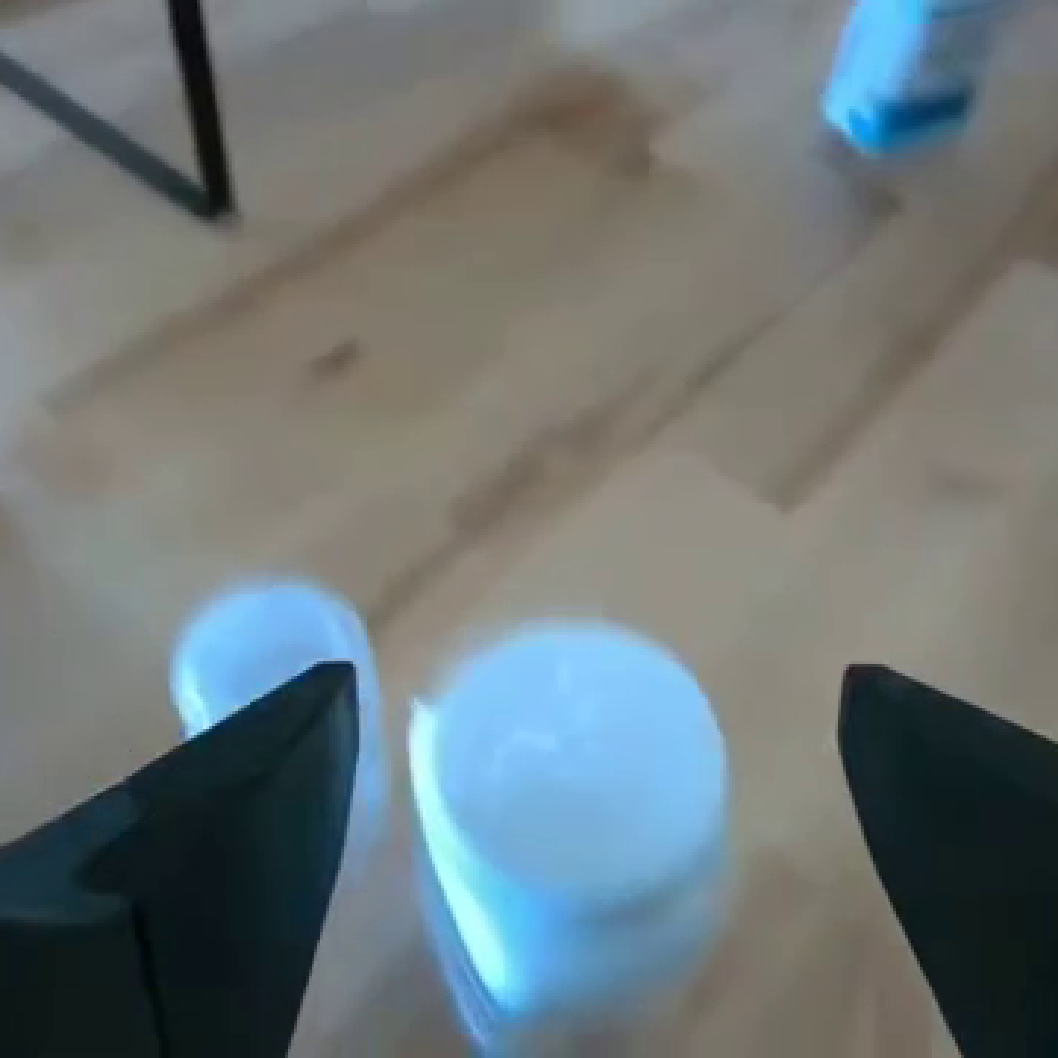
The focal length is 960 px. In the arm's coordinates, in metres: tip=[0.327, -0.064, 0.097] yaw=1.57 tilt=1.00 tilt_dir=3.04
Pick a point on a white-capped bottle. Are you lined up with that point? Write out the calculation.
White-capped bottle: at (562, 792)
Going straight down, the gripper lands at: (576, 762)
Offset right in the image ~ -0.001 m
Offset up in the image ~ -0.004 m
Image right, in the arm's axes = (cos(yaw), sin(yaw)) = (cos(1.57), sin(1.57)) = (0.001, 1.000)
Image up, in the arm's axes = (-sin(yaw), cos(yaw)) = (-1.000, 0.001)
Move = offset right * image right + offset up * image up = -0.001 * (0.001, 1.000) + (-0.004) * (-1.000, 0.001) = (0.004, -0.001) m
Target = tip + move = (0.327, -0.064) + (0.004, -0.001) = (0.331, -0.065) m
Distance to move = sqrt(0.004**2 + (-0.001)**2) = 0.004 m
Lined up (within 0.02 m)? 0.004 < 0.02, so yes
